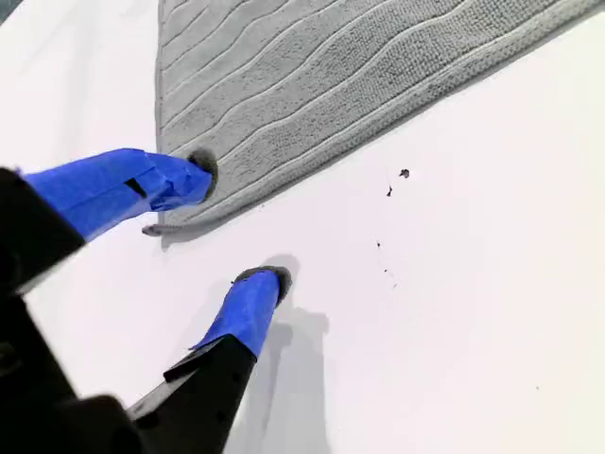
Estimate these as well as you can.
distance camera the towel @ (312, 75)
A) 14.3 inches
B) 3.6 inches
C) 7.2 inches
C
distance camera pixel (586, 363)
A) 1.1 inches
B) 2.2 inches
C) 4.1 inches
C
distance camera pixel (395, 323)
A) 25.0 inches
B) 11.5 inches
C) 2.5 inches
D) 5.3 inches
D
